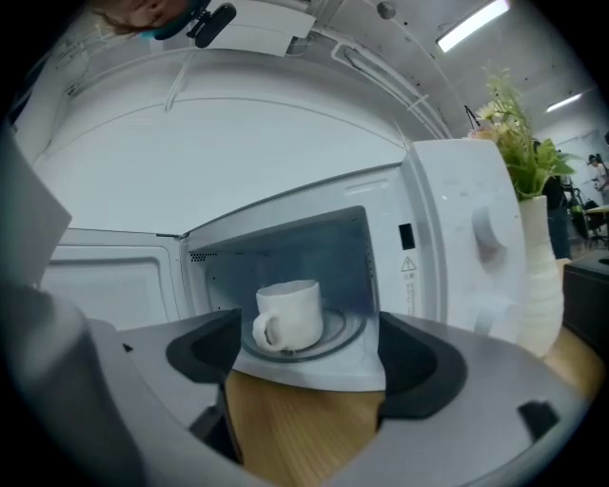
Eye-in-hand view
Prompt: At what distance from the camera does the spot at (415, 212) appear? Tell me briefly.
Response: It's about 10.3 centimetres away.

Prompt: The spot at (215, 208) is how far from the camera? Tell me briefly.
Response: The camera is 62.0 centimetres from the spot at (215, 208).

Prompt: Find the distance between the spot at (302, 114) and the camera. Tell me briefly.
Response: Somewhere near 97.7 centimetres.

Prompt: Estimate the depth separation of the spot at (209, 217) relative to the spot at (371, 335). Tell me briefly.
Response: Around 42.2 centimetres, I think.

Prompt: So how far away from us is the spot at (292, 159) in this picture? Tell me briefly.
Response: Roughly 84.7 centimetres.

